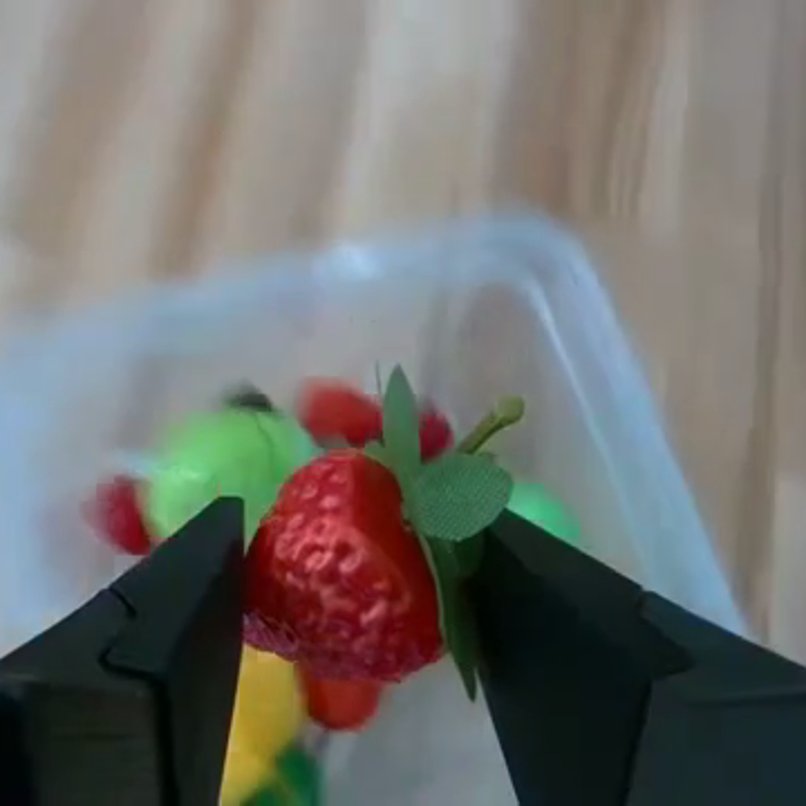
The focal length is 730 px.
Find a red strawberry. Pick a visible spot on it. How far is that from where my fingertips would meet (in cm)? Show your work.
Where the fingertips would meet: at (366, 536), depth ≈ 11.0 cm
Red strawberry: at (341, 594), depth ≈ 9.1 cm
Ahead = object depth - fingertip depth = 9.1 - 11.0 = -1.9 cm
Right of the fingertips ≈ -0.5 cm
Down from the fingertips ≈ 0.4 cm
Total distance = √(ahead² + right² + down²) = √((-1.9)² + (-0.5)² + 0.4²) = 2.0 cm
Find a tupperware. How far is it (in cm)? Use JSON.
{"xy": [464, 301], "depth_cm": 27.3}
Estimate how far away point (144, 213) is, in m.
0.268
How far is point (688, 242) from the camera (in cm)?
29.0
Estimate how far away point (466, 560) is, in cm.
9.4
